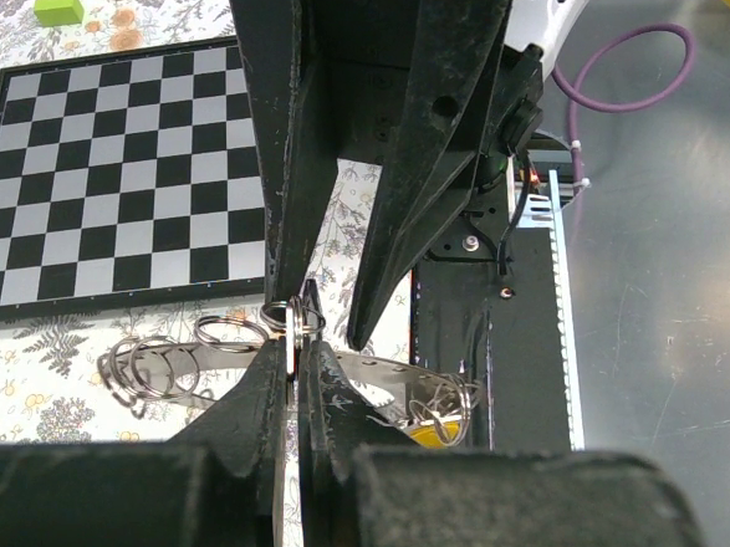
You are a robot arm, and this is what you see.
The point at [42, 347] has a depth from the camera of 45.5 centimeters.
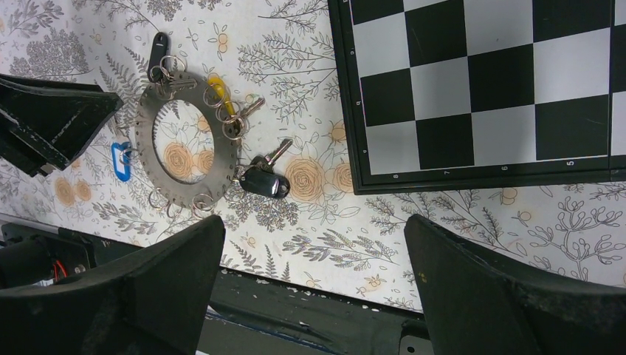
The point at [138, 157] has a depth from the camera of 36.0 centimeters.
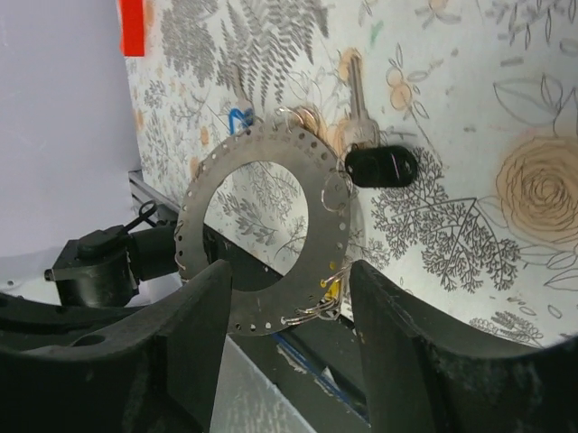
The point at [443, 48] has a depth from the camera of 16.2 centimeters.
